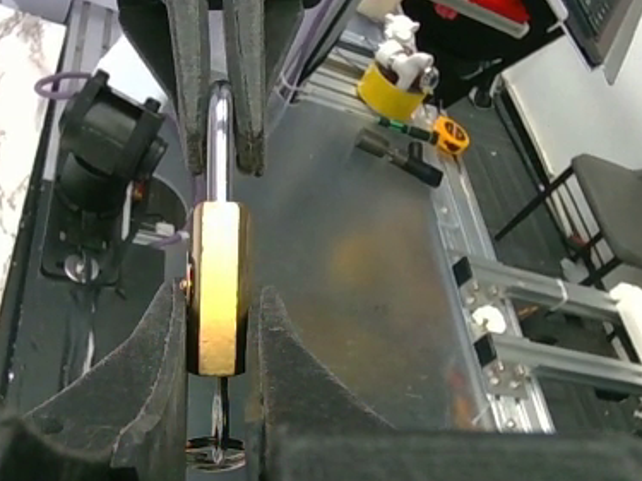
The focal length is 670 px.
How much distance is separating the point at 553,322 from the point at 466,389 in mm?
237

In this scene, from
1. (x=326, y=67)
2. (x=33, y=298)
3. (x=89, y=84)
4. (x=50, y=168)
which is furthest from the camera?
(x=326, y=67)

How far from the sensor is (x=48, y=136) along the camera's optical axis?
0.664 m

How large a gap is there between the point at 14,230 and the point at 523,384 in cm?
58.4

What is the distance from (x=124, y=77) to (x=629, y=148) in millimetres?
2411

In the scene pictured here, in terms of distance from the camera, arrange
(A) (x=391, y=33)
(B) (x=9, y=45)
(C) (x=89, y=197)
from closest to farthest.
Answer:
(C) (x=89, y=197), (B) (x=9, y=45), (A) (x=391, y=33)

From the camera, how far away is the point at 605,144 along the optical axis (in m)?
2.659

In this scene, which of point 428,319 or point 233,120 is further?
point 428,319

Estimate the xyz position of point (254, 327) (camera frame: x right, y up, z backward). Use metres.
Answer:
(-0.012, -0.015, -0.117)

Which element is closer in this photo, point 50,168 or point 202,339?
point 202,339

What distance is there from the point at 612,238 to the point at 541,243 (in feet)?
1.995

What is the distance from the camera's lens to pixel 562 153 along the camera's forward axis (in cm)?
284.0

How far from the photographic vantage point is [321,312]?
71.6 centimetres

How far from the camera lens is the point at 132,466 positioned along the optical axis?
0.067 meters

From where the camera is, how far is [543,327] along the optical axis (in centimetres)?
92.1

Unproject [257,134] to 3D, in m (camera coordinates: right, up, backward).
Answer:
(-0.013, 0.022, -0.135)

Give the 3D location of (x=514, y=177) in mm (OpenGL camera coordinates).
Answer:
(780, 260, -2809)

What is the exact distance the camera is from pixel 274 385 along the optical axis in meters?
0.090

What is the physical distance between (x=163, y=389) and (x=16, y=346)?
0.492 metres

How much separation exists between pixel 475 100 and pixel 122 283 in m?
2.637

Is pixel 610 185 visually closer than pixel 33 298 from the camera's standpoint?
No

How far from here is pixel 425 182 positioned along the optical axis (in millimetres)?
949

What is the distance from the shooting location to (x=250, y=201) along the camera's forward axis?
0.754 metres
